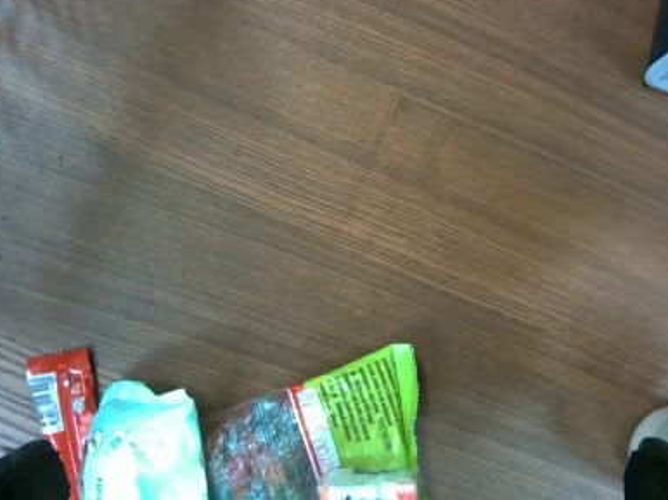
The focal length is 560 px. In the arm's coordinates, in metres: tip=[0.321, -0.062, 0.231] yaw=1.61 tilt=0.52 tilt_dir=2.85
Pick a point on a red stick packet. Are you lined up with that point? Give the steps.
Red stick packet: at (57, 372)
Spot straight below the gripper: (274, 340)
Gap right in the picture ~ -0.120 m
Gap up in the picture ~ -0.016 m
Picture right, in the arm's axes = (cos(yaw), sin(yaw)) = (cos(1.61), sin(1.61)) = (-0.039, 0.999)
Picture up, in the arm's axes = (-sin(yaw), cos(yaw)) = (-0.999, -0.039)
Move = gap right * picture right + gap up * picture up = -0.120 * (-0.039, 0.999) + (-0.016) * (-0.999, -0.039) = (0.021, -0.119) m
New position = tip + move = (0.321, -0.062) + (0.021, -0.119) = (0.342, -0.181) m
Distance to move = sqrt(0.021**2 + (-0.119)**2) = 0.121 m
Lined up (within 0.02 m)? 0.121 >= 0.02, so no
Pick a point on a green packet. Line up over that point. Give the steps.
Green packet: at (357, 402)
Spot straight below the gripper: (274, 340)
Gap right in the picture ~ 0.046 m
Gap up in the picture ~ -0.033 m
Picture right, in the arm's axes = (cos(yaw), sin(yaw)) = (cos(1.61), sin(1.61)) = (-0.039, 0.999)
Picture up, in the arm's axes = (-sin(yaw), cos(yaw)) = (-0.999, -0.039)
Move = gap right * picture right + gap up * picture up = 0.046 * (-0.039, 0.999) + (-0.033) * (-0.999, -0.039) = (0.031, 0.047) m
New position = tip + move = (0.321, -0.062) + (0.031, 0.047) = (0.352, -0.015) m
Distance to move = sqrt(0.031**2 + 0.047**2) = 0.056 m
Lined up to begin with (within 0.02 m)? 0.056 >= 0.02, so no
